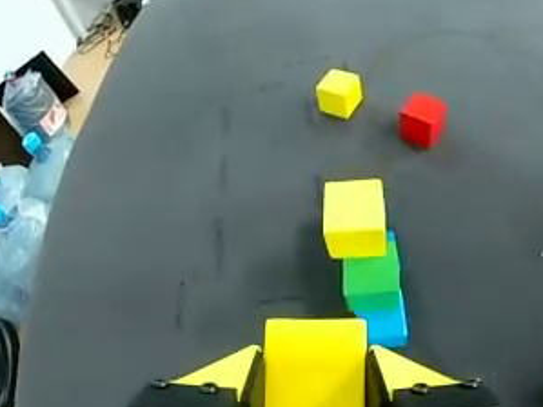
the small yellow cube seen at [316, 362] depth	10.9 centimetres
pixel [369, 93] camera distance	35.8 centimetres
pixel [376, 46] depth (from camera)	39.9 centimetres
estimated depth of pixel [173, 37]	53.6 centimetres
